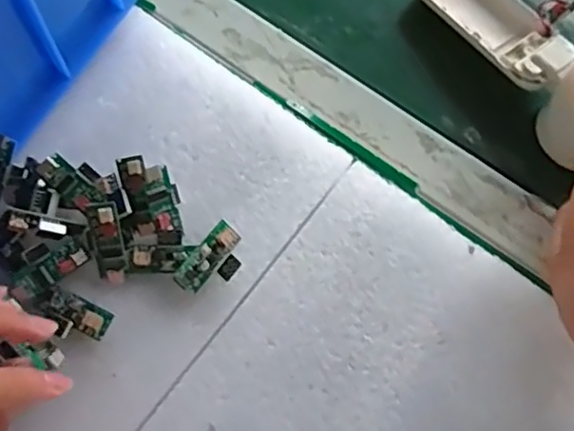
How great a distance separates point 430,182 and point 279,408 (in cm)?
16.2

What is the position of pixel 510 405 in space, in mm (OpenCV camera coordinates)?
(105, 90, 301)

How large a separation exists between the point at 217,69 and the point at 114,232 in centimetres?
11.2

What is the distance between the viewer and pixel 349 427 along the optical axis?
29.3cm

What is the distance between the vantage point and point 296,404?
0.29 meters

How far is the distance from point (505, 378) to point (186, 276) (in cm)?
16.0

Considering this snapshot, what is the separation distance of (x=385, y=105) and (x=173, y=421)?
222 mm

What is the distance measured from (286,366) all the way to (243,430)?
35 mm

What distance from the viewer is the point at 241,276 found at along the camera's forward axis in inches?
12.25

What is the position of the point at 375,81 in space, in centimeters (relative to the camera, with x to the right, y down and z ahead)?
(5.6, -8.4, 40.0)

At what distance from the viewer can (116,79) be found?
34.7 cm

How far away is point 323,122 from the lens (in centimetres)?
38.2

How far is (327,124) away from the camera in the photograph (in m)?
0.38

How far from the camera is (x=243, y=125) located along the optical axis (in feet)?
1.11

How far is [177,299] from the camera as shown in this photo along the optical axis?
12.06 inches

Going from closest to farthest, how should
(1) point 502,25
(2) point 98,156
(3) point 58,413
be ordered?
(3) point 58,413
(2) point 98,156
(1) point 502,25

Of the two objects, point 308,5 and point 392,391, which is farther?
point 308,5

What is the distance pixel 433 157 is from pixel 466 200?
32 mm

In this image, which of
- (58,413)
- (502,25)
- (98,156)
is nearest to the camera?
(58,413)

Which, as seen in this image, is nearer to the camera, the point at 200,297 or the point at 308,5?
the point at 200,297

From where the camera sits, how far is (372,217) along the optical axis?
32.6cm

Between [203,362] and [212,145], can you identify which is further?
[212,145]

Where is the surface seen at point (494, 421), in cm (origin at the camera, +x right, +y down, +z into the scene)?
(9.7, 9.6, 29.9)
